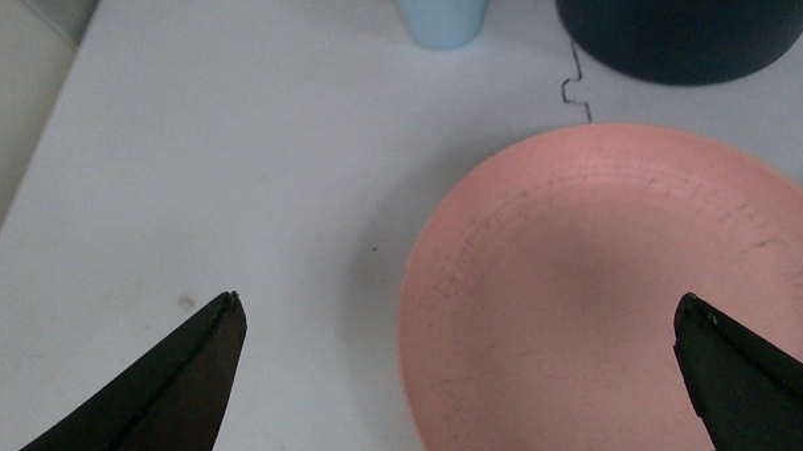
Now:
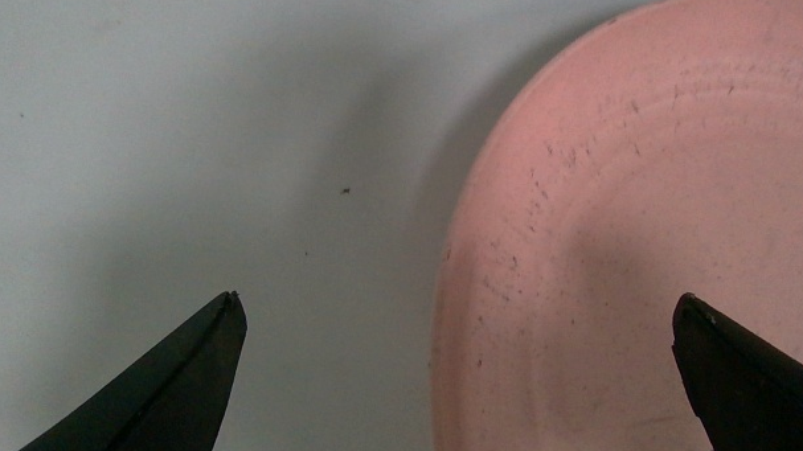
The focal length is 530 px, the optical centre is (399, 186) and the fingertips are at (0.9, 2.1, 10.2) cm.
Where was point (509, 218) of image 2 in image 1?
[449, 257]
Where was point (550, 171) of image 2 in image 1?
[474, 231]
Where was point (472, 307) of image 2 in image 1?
[427, 299]
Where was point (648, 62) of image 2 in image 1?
[530, 168]
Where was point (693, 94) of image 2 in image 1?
[561, 183]
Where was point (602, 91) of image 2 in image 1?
[503, 187]
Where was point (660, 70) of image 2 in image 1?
[538, 172]
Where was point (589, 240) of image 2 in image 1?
[495, 266]
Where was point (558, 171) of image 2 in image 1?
[479, 231]
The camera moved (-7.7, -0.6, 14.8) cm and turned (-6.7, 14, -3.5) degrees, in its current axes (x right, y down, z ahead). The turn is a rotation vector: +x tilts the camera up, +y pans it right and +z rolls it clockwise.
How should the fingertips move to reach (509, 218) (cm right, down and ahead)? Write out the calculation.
Match in image 1: (449, 257)
Lens distortion: small
With the camera's turn undone = (449, 257) rotated by (6.7, -14, 3.5) degrees = (316, 194)
Parallax in x = 316 - 509 = -193 px
Pixels from centre = 316 - 399 = -83 px
Depth = (focal length * move right - pixels from centre * move ahead) / parallax = (530 * (-7.7) - (-83) * 14.8) / (-193) = (-4081 - (-1228.4)) / (-193) = -2852.6 / (-193) = 14.8 cm
Right of the camera = (x - centre x) * depth / focal length = (509 - 399) * 14.8 / 530 = 3.1 cm
Down from the camera = (y - centre y) * depth / focal length = (218 - 186) * 14.8 / 530 = 0.9 cm
From the fingertips = (right, down, depth) - fingertips = (3.1, 0.9, 14.8) - (0.9, 2.1, 10.2) = (2.2, -1.2, 4.6) cm
Between the fingers? no
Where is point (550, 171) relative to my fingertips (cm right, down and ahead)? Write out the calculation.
Match in image 1: (474, 231)
Lens distortion: small
With the camera's turn undone = (474, 231) rotated by (6.7, -14, 3.5) degrees = (343, 169)
Parallax in x = 343 - 550 = -207 px
Pixels from centre = 343 - 399 = -56 px
Depth = (focal length * move right - pixels from centre * move ahead) / parallax = (530 * (-7.7) - (-56) * 14.8) / (-207) = (-4081 - (-828.8)) / (-207) = -3252.2 / (-207) = 15.7 cm
Right of the camera = (x - centre x) * depth / focal length = (550 - 399) * 15.7 / 530 = 4.5 cm
Down from the camera = (y - centre y) * depth / focal length = (171 - 186) * 15.7 / 530 = -0.4 cm
From the fingertips = (right, down, depth) - fingertips = (4.5, -0.4, 15.7) - (0.9, 2.1, 10.2) = (3.6, -2.5, 5.5) cm
Between the fingers? no
